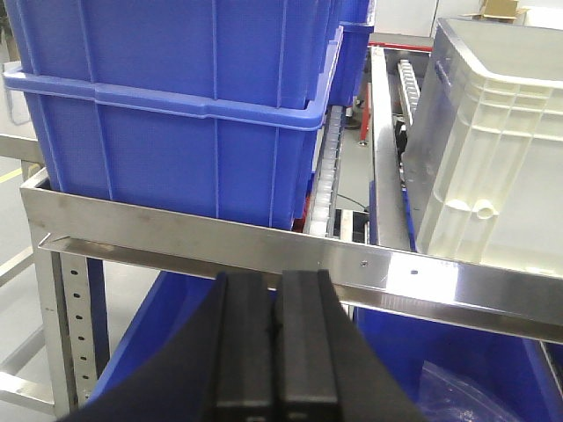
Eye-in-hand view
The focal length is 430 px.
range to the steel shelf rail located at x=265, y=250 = 535 millimeters
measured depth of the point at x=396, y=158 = 706 millimeters
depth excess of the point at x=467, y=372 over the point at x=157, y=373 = 864 millimeters
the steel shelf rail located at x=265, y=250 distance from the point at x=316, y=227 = 81 millimeters
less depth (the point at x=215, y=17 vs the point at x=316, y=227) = the point at x=215, y=17
